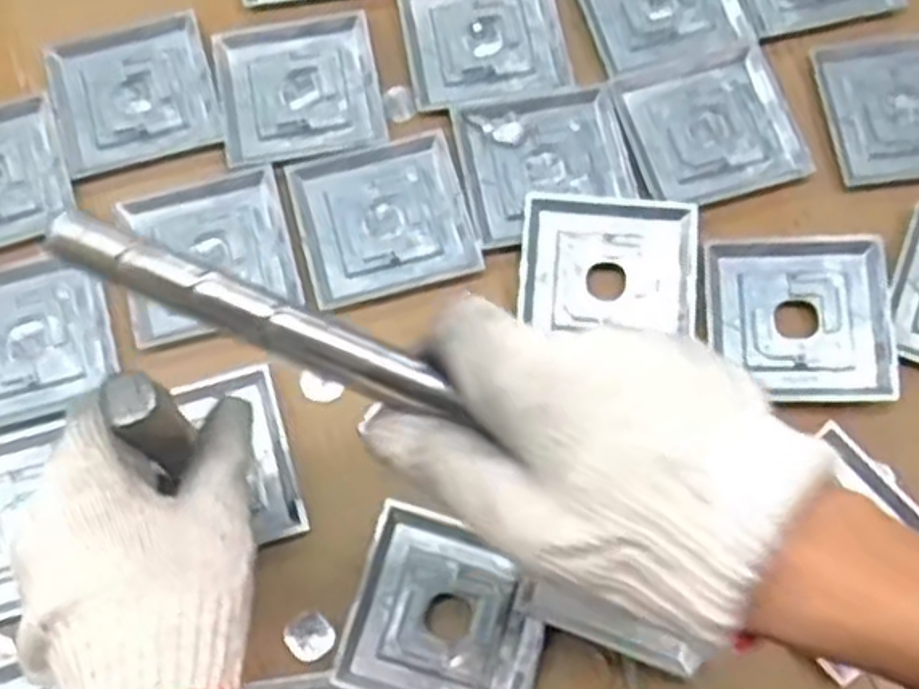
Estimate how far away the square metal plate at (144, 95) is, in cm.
58.9
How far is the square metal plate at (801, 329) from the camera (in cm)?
52.5
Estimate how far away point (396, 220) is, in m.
0.55
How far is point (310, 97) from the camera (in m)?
0.58
